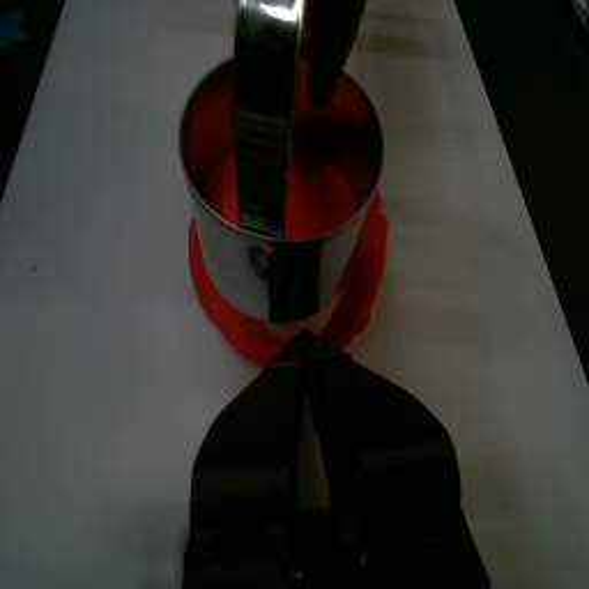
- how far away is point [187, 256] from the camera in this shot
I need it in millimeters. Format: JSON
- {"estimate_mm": 169}
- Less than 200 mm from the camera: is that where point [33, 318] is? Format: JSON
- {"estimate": true}
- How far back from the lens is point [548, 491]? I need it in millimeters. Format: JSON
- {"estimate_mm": 150}
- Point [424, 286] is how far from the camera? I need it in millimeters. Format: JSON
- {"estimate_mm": 180}
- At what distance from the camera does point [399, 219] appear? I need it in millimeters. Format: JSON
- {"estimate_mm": 192}
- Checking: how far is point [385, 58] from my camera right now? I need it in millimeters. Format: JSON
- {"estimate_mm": 235}
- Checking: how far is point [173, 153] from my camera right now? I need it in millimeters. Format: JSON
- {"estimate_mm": 189}
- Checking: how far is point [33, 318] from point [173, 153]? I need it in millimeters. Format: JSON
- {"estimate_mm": 88}
